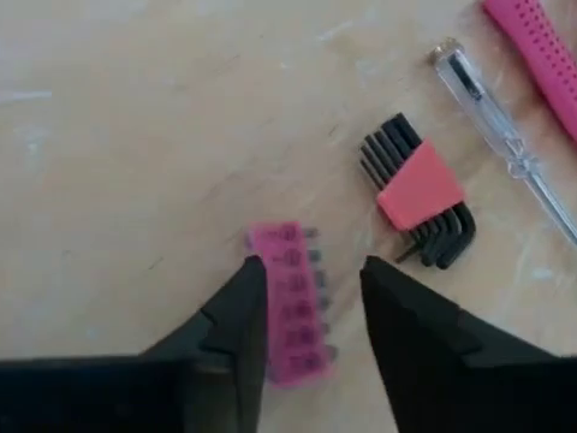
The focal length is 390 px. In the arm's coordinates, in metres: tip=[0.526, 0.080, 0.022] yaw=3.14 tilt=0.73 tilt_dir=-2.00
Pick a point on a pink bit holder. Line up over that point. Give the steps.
Pink bit holder: pixel (289, 302)
Going straight down, the gripper lands at: (300, 286)
Offset right in the image: about -0.004 m
Offset up in the image: about -0.005 m
Image right, in the arm's axes = (cos(yaw), sin(yaw)) = (cos(3.14), sin(3.14)) = (-1.000, 0.002)
Image up, in the arm's axes = (-sin(yaw), cos(yaw)) = (-0.002, -1.000)
Move = offset right * image right + offset up * image up = -0.004 * (-1.000, 0.002) + (-0.005) * (-0.002, -1.000) = (0.004, 0.005) m
Goal = tip + move = (0.526, 0.080) + (0.004, 0.005) = (0.530, 0.085) m
Distance to move = sqrt(0.004^2 + 0.005^2) = 0.006 m
Lined up already (within 0.02 m)? 0.006 < 0.02, so yes
